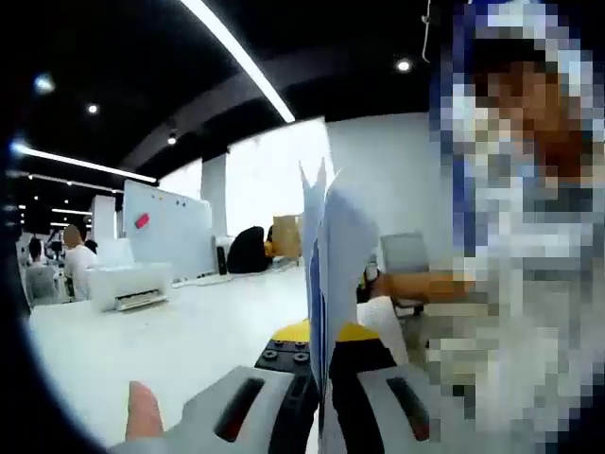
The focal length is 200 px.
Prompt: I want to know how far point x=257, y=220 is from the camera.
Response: I'd say 281cm.

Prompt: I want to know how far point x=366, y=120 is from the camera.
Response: I'd say 250cm.

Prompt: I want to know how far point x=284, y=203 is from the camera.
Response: I'd say 272cm.

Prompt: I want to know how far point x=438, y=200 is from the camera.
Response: I'd say 218cm.

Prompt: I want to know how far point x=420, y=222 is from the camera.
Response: I'd say 223cm.

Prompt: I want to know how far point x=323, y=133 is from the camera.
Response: I'd say 265cm.

